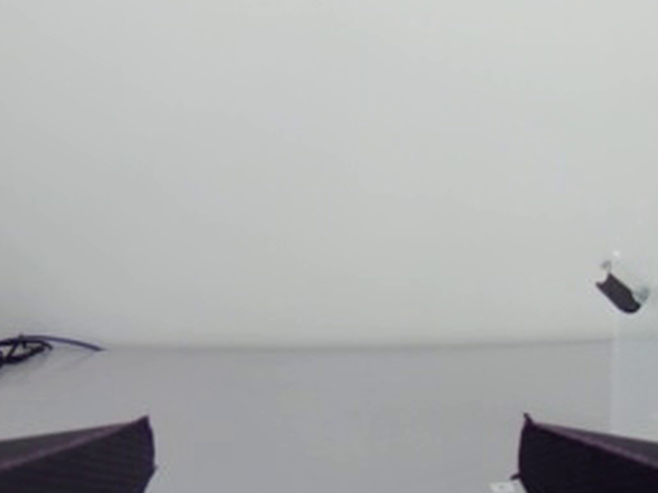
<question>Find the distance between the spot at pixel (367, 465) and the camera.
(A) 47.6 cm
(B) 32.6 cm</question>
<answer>A</answer>
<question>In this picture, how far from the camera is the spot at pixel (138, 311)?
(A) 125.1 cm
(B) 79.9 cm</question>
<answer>B</answer>
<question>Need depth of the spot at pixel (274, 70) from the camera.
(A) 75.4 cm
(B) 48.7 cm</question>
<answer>A</answer>
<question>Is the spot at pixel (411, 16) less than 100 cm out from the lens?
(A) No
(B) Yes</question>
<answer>B</answer>
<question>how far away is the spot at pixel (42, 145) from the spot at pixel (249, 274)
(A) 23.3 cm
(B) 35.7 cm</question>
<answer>B</answer>
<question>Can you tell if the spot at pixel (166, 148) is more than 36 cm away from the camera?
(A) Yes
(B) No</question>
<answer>A</answer>
